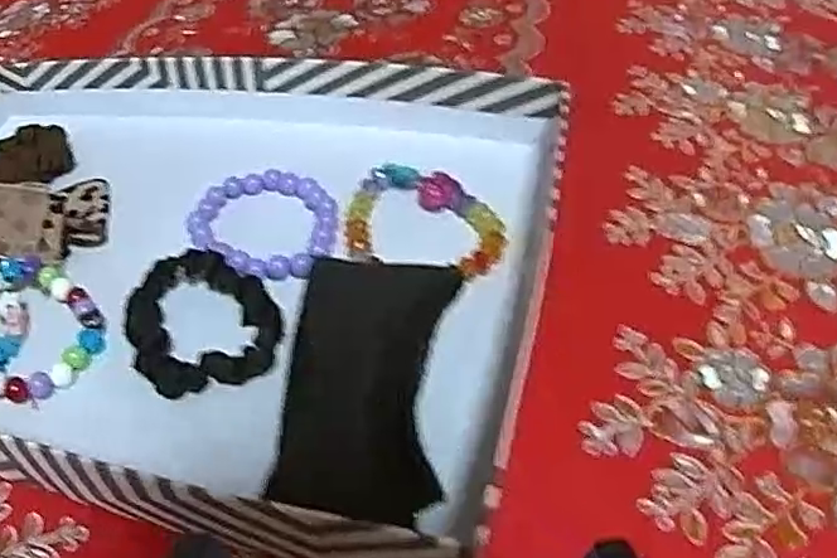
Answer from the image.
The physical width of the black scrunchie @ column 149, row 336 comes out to 5.5 centimetres.
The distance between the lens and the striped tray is 19.9 centimetres.
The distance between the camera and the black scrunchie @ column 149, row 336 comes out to 26.9 centimetres.
